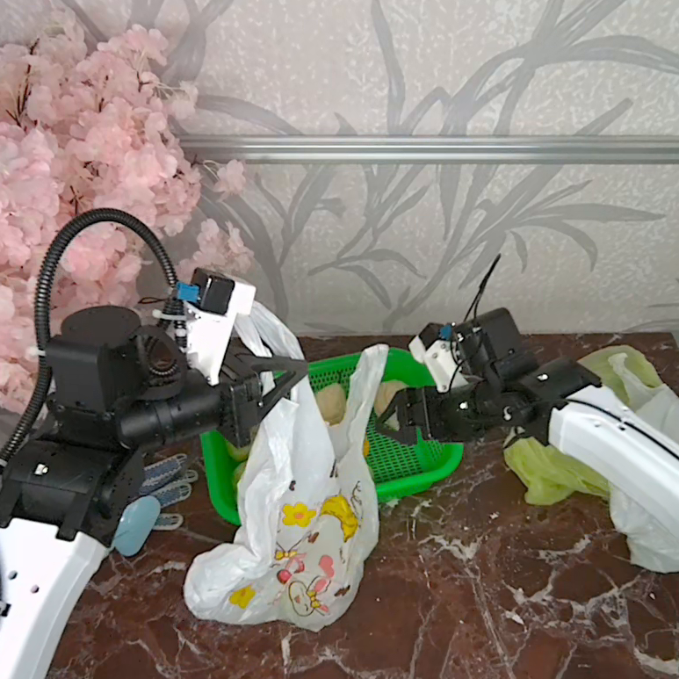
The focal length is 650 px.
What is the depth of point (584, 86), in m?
0.919
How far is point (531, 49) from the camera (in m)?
0.882
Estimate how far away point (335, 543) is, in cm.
77.9
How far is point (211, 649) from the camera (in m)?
0.865
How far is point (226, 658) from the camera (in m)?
0.856
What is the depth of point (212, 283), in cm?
52.4
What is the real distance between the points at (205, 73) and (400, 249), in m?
0.416
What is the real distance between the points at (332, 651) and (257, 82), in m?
0.789
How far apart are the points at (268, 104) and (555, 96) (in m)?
0.414
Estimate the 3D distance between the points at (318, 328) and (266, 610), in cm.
61.4
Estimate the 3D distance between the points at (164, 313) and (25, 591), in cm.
22.9
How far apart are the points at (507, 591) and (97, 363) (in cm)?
67.7
